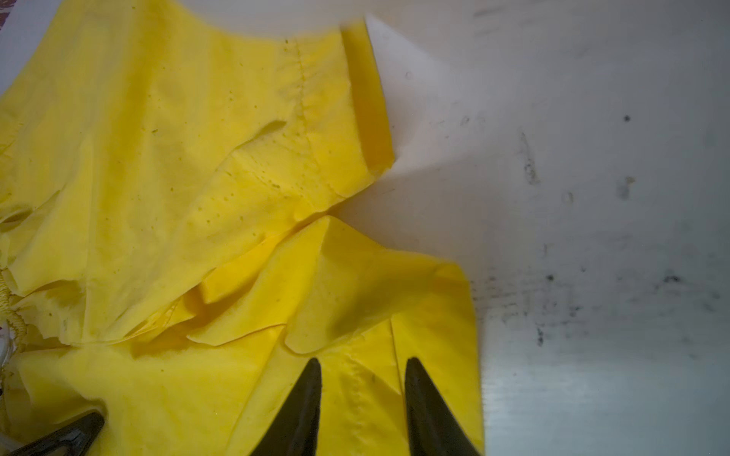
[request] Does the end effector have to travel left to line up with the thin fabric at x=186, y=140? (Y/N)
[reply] Y
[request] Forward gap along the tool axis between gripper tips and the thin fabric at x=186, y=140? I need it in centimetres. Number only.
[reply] 11.7
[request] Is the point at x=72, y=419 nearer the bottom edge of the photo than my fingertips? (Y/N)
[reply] Y
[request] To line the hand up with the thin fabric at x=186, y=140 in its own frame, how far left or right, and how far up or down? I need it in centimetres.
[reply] left: 11.7 and up: 5.8
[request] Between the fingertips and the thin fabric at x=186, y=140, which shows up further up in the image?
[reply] the thin fabric at x=186, y=140
